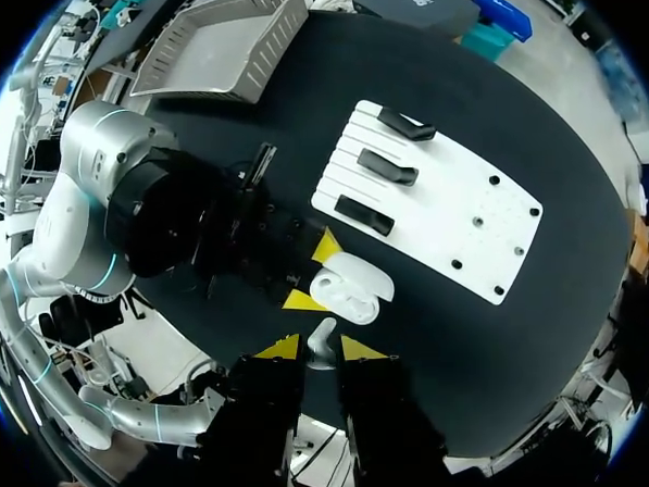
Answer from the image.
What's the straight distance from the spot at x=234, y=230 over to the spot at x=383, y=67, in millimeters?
roughly 297 millimeters

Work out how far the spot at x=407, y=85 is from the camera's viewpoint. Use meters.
Depth: 0.244 meters.

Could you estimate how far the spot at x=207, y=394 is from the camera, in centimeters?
About 48.2 centimeters from the camera.

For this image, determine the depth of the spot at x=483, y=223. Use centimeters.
Depth: 23.8 centimeters.

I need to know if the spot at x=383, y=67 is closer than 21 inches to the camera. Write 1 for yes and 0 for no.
1

